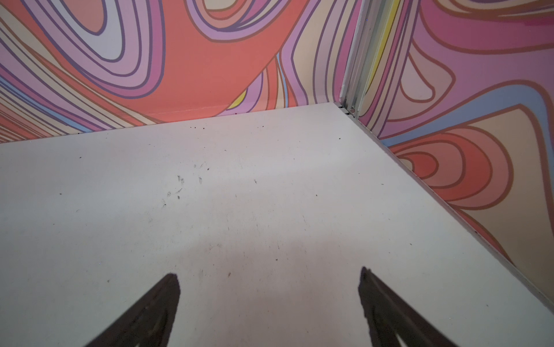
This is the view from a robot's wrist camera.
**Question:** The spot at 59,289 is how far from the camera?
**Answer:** 16.7 cm

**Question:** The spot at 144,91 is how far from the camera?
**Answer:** 36.4 cm

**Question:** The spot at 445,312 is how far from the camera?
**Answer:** 15.2 cm

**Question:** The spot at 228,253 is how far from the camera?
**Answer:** 18.7 cm

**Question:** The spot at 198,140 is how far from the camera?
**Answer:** 32.4 cm

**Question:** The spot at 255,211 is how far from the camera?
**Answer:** 22.2 cm

